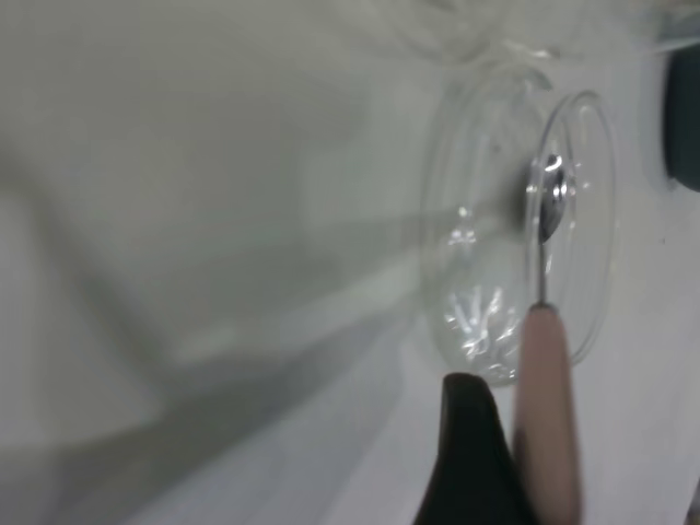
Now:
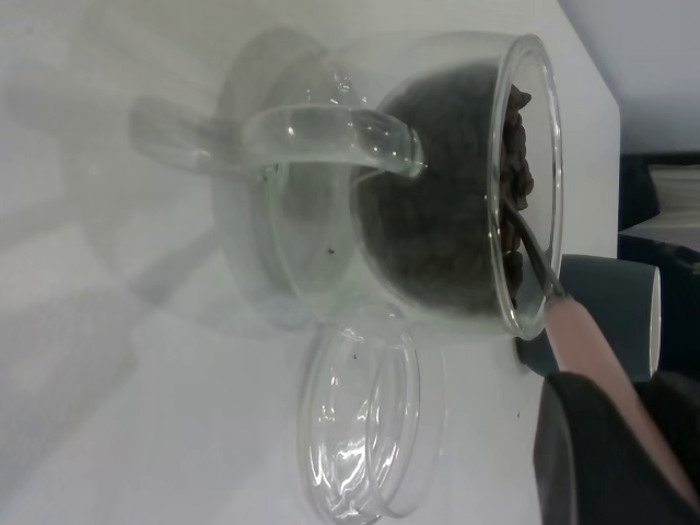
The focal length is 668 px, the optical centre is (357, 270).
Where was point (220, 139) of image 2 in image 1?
out of view
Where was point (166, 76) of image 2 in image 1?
out of view
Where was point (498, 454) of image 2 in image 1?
[643, 283]
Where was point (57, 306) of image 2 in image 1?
out of view
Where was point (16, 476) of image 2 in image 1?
out of view
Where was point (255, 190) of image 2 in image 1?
out of view
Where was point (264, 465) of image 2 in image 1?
[363, 263]
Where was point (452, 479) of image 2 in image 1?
[595, 308]
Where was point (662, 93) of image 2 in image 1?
out of view
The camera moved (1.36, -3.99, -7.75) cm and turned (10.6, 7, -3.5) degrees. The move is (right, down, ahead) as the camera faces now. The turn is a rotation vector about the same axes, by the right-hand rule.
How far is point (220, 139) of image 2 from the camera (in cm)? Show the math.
In image 1: out of view, so can't triangulate
Estimated depth ≈ 20.6 cm
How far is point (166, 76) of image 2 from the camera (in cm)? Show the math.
In image 1: out of view, so can't triangulate
Estimated depth ≈ 18.7 cm
